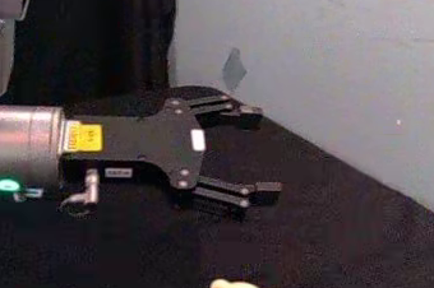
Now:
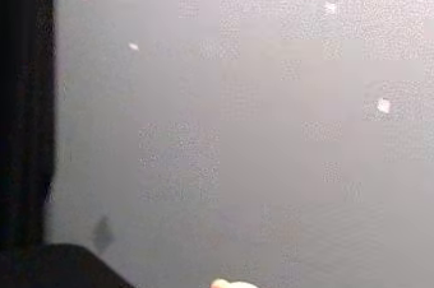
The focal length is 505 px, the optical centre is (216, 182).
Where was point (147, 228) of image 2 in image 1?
[285, 51]
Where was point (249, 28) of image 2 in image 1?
out of view
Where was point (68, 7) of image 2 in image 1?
out of view
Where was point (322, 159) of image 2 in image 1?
out of view
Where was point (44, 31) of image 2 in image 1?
out of view
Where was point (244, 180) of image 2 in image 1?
out of view
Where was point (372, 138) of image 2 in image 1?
out of view
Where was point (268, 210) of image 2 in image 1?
out of view
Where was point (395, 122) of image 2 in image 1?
out of view
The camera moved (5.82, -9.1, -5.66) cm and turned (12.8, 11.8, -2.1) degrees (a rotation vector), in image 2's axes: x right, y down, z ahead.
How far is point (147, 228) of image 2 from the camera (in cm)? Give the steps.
Match in image 1: (285, 51)
Lens distortion: small
With the camera's turn undone = (285, 51) rotated by (-12.8, -11.8, 2.1) degrees = (182, 168)
Parallax in y = 168 − 228 = -60 px
Pixels from centre = 168 − 182 = -14 px
Depth = (focal length × move down − pixels from centre × move ahead) / parallax = (505 × (-9.1) − (-14) × (-5.66)) / (-60) = (-4595.5 − 79.24) / (-60) = -4674.74 / (-60) = 77.9 cm
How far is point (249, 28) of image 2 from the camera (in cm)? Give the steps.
Match in image 1: out of view, so can't triangulate
Estimated depth ≈ 57.9 cm
